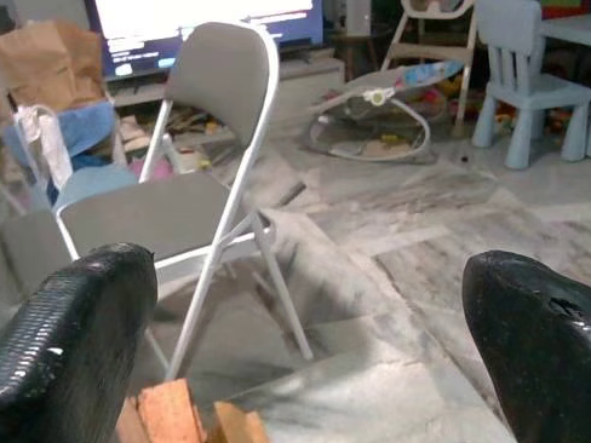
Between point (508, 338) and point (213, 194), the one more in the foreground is point (508, 338).
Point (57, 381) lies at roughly 6 cm from the camera.
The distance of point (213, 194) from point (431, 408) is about 63 cm.
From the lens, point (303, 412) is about 100 cm away.
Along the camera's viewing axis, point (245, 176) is 83 cm out.
